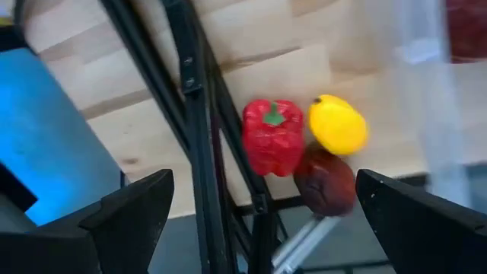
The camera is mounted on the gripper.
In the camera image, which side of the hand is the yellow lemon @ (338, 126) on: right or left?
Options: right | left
right
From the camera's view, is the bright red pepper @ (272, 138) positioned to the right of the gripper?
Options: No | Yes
Yes
